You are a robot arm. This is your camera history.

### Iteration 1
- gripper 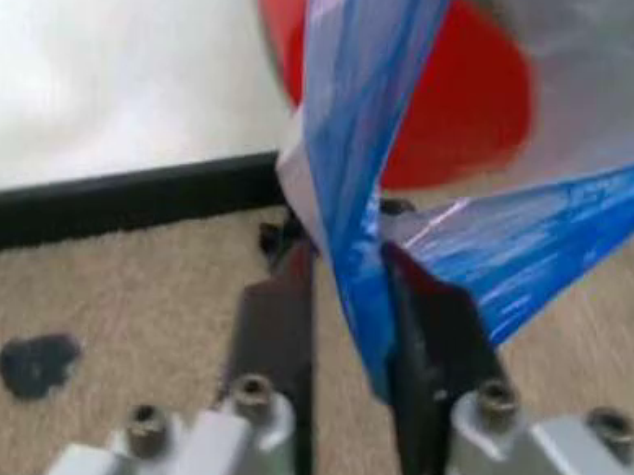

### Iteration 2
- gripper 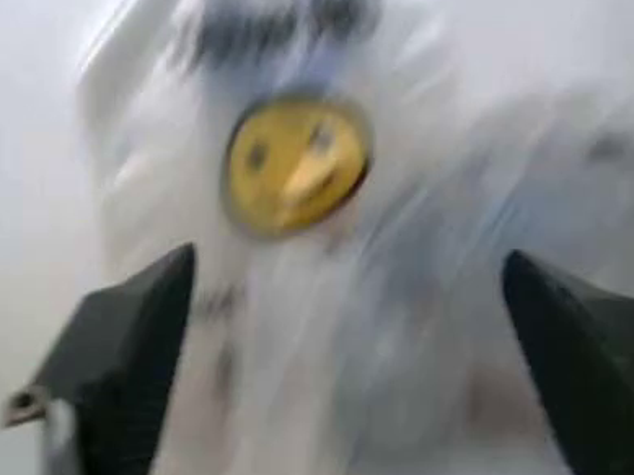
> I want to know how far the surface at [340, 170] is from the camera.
About 43.9 cm.
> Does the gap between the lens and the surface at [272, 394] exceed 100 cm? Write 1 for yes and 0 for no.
0
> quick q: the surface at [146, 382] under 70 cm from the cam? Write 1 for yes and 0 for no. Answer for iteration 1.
1
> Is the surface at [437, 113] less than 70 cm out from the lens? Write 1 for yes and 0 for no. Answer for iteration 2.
1
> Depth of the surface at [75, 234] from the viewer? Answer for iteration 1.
About 48.8 cm.
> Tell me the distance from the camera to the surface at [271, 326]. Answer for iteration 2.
Its depth is about 43.4 cm.
